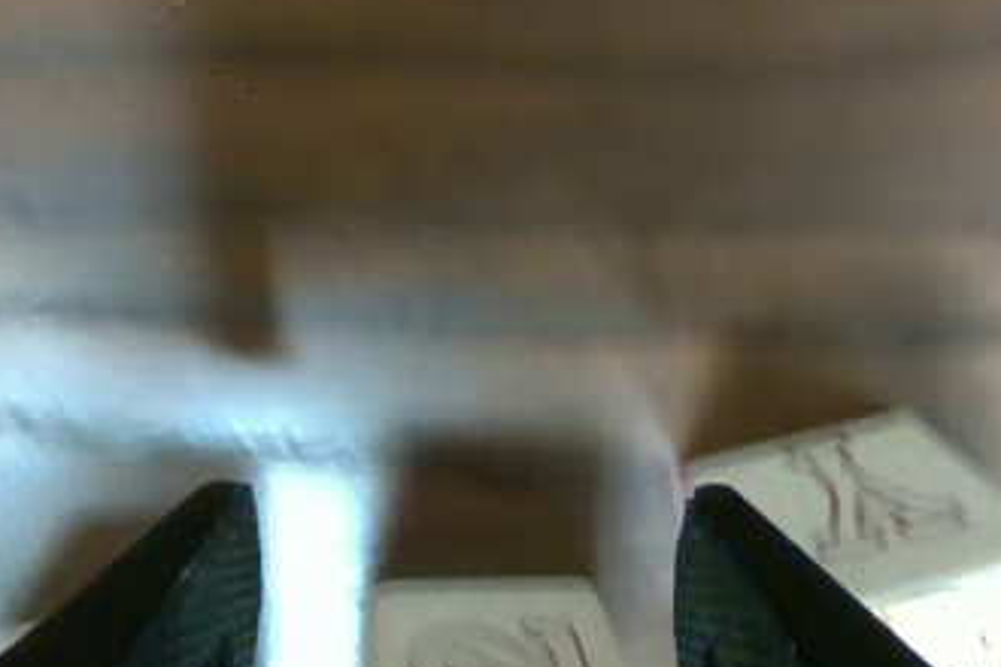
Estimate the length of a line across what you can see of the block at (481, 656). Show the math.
Actual size ≈ 2.8 cm
Endpoints: (368, 656), (620, 656)
Size in the image = 620 − 368 = 252 px
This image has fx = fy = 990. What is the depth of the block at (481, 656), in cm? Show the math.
Distance = focal length × actual size / size in the image = 990 × 2.8 / 252 = 11.0 cm
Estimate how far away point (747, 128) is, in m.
0.113
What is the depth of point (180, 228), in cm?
10.8
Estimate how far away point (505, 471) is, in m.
0.120
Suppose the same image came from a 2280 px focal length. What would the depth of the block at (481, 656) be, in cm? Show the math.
Distance = focal length × actual size / size in the image = 2280 × 2.8 / 252 = 25.3 cm
